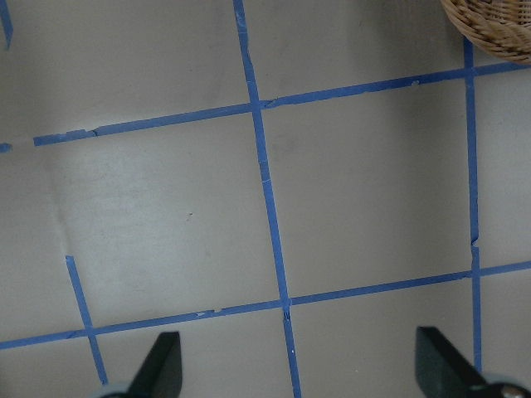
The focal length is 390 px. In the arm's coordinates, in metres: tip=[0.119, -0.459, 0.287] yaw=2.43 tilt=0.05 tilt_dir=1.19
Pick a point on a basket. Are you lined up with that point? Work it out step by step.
Basket: pixel (508, 39)
Where the gripper would land: (273, 209)
Offset right in the picture ≈ 0.222 m
Offset up in the picture ≈ 0.167 m
Picture right, in the arm's axes = (cos(yaw), sin(yaw)) = (cos(2.43), sin(2.43)) = (-0.757, 0.653)
Picture up, in the arm's axes = (-sin(yaw), cos(yaw)) = (-0.653, -0.757)
Move = offset right * picture right + offset up * picture up = 0.222 * (-0.757, 0.653) + 0.167 * (-0.653, -0.757) = (-0.277, 0.019) m
Target = tip + move = (0.119, -0.459) + (-0.277, 0.019) = (-0.158, -0.440) m
Distance to move = sqrt((-0.277)^2 + 0.019^2) = 0.278 m
Lined up (within 0.02 m)? 0.278 >= 0.02, so no
